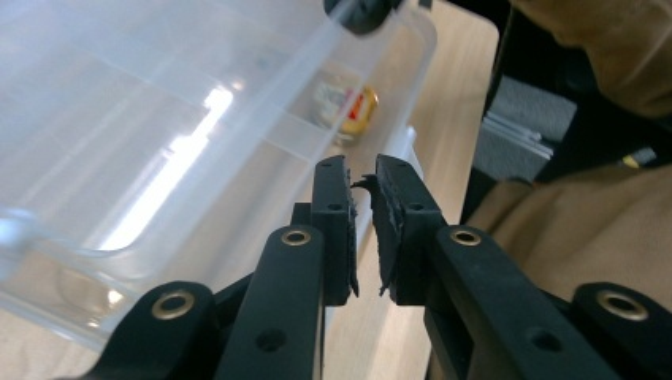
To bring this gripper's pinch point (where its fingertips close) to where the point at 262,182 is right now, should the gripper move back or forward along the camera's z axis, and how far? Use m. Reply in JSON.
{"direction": "forward", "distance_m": 0.196}

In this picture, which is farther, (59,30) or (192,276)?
(59,30)

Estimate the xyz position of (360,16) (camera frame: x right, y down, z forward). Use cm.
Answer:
(1.1, -7.8, 15.3)

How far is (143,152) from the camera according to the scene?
0.297 m

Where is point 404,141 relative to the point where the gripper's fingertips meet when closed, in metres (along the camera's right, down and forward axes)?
(0.041, -0.027, 0.120)

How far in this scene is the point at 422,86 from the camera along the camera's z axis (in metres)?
0.400

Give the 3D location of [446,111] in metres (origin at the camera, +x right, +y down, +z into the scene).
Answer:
(0.125, -0.090, 0.393)

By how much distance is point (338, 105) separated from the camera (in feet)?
1.081

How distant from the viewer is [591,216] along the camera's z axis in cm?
29.1

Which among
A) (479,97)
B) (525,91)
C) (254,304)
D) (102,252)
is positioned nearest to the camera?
(254,304)

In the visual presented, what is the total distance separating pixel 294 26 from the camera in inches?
16.32

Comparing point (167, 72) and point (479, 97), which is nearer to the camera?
point (167, 72)

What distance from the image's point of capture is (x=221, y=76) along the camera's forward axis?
13.97 inches

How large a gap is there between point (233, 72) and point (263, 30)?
0.077 m

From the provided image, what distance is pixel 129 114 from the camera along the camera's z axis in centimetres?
31.2

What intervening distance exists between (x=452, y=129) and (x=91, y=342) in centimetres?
37.0

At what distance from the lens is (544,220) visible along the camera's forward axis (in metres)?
0.329

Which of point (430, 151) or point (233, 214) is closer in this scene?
point (233, 214)

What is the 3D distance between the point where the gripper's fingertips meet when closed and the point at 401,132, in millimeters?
136

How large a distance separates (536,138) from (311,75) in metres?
1.257

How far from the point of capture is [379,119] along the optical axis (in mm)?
365

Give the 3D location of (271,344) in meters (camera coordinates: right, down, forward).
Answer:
(-0.008, 0.018, 0.041)

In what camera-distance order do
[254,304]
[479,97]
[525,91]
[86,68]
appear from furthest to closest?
1. [525,91]
2. [479,97]
3. [86,68]
4. [254,304]

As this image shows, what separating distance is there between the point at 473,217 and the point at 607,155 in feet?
0.709

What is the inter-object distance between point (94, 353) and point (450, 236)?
26.2 centimetres

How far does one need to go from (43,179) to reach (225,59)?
7.85 inches

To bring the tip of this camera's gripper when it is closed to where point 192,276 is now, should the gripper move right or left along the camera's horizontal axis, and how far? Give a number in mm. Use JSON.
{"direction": "left", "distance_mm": 112}
